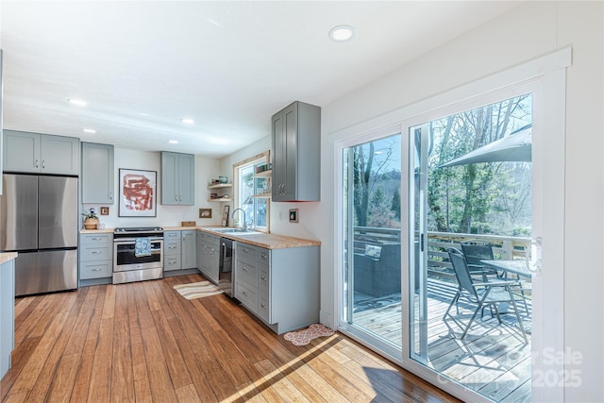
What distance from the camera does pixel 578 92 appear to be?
4.51 feet

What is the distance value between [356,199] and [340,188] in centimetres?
21

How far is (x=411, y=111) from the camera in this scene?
86.2 inches

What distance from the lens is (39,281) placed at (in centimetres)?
410

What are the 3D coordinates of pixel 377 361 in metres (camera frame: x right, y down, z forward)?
(0.64, 1.34, 2.36)

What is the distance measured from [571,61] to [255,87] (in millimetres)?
2222

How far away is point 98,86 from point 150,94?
42cm

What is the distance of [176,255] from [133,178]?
67.6 inches

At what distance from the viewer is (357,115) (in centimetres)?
271

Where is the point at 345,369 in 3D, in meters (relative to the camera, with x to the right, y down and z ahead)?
(0.35, 1.34, 2.23)

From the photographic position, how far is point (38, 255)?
4.10 meters

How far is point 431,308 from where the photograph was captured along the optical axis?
2172 mm

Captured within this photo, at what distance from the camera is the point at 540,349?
4.94ft

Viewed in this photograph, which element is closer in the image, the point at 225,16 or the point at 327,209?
the point at 225,16

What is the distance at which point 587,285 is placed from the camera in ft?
4.41

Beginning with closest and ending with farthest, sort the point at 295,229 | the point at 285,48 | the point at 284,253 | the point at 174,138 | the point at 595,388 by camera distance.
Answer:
1. the point at 595,388
2. the point at 285,48
3. the point at 284,253
4. the point at 295,229
5. the point at 174,138

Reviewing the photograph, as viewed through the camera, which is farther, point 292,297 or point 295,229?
point 295,229

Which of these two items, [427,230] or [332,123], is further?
[332,123]

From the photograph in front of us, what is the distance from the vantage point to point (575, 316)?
1381 millimetres

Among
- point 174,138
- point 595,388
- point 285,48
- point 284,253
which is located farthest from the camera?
point 174,138

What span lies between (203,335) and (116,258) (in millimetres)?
2825

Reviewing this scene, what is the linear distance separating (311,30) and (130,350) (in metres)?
2.99

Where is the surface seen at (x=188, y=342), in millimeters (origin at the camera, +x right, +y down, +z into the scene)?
(-1084, 1341, 2674)
